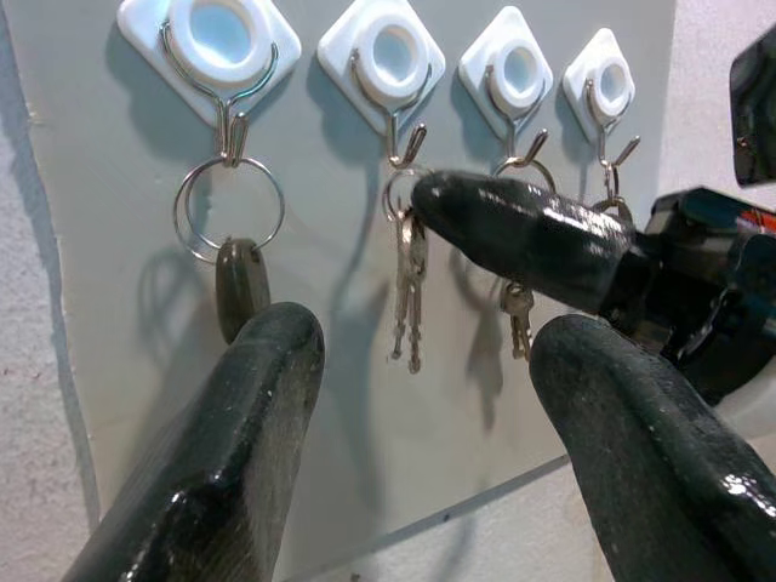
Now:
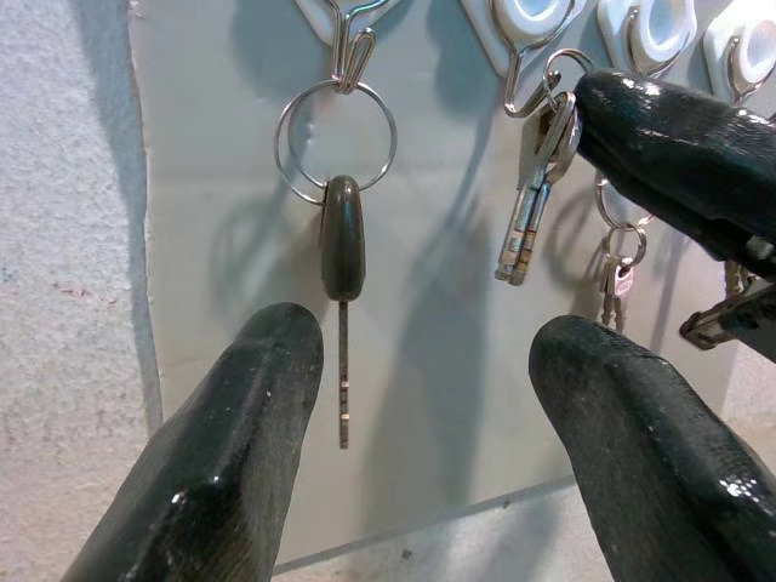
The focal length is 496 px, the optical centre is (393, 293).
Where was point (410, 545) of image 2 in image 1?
[357, 568]
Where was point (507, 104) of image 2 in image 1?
[391, 158]
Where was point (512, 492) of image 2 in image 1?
[448, 507]
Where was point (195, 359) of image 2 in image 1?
[123, 419]
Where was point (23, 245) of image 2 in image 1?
out of view
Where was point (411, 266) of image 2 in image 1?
[320, 309]
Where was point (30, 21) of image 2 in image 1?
out of view
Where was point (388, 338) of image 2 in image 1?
hidden
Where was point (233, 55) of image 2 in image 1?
[128, 146]
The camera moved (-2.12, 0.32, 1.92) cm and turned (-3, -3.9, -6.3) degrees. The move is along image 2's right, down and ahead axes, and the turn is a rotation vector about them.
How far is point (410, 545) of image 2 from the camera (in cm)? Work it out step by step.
Same point in image 1: (357, 568)
Lens distortion: small
With the camera's turn undone = (357, 568) rotated by (3, 3.9, 6.3) degrees = (364, 530)
Disparity in x = 364 - 410 = -46 px
Pixels from centre = 364 - 393 = -29 px
Depth = (focal length · move right - pixels from centre · move ahead) / disparity = (496 · (-2.12) - (-29) · 1.92) / (-46) = (-1051.52 - (-55.68)) / (-46) = -995.84 / (-46) = 21.6 cm
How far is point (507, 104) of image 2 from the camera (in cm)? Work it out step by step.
Same point in image 1: (391, 158)
Lens distortion: small
With the camera's turn undone = (391, 158) rotated by (3, 3.9, 6.3) degrees = (442, 132)
Disparity in x = 442 - 507 = -65 px
Pixels from centre = 442 - 393 = 49 px
Depth = (focal length · move right - pixels from centre · move ahead) / disparity = (496 · (-2.12) - 49 · 1.92) / (-65) = (-1051.52 - 94.08) / (-65) = -1145.6 / (-65) = 17.6 cm
